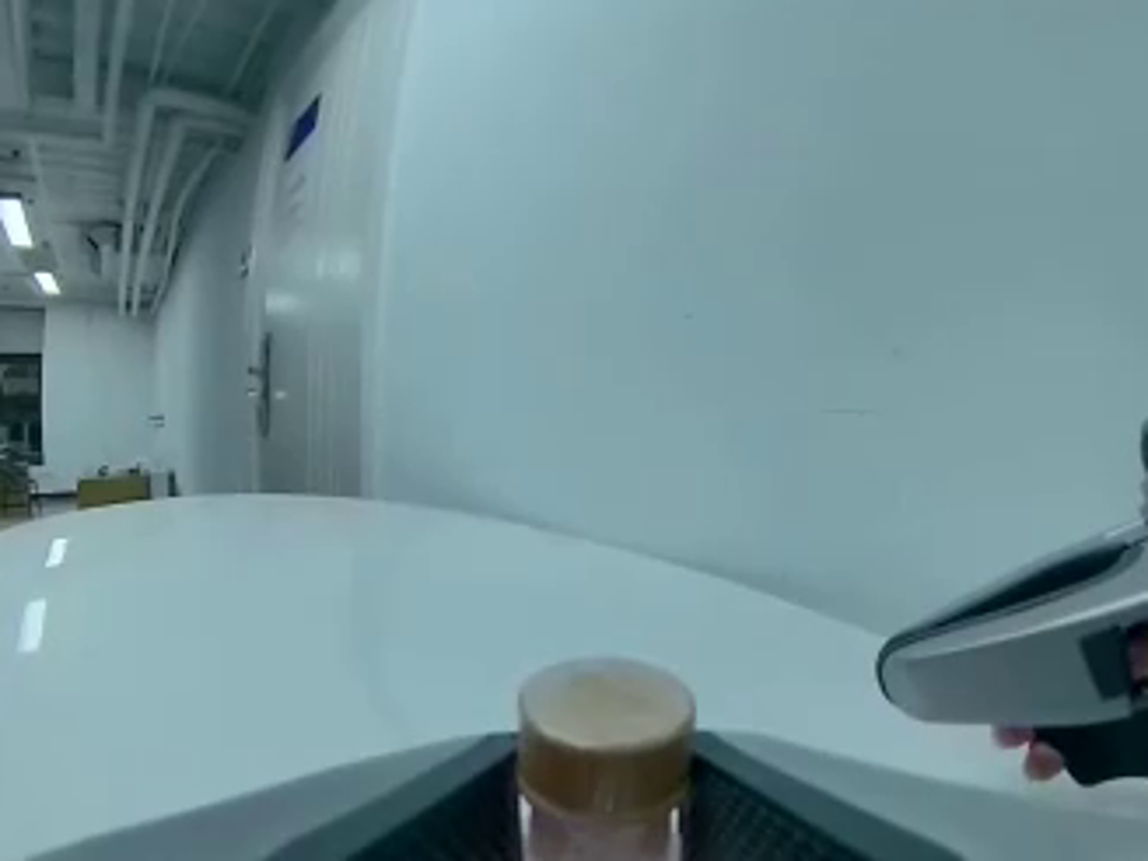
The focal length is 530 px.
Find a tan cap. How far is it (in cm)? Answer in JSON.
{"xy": [603, 747], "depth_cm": 8.2}
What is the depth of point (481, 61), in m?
0.718
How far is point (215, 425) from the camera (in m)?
2.183
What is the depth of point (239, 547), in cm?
50.2
